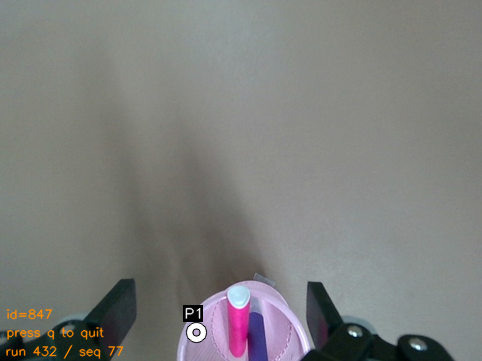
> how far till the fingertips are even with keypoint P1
38 mm.
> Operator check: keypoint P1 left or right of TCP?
Looks like left.
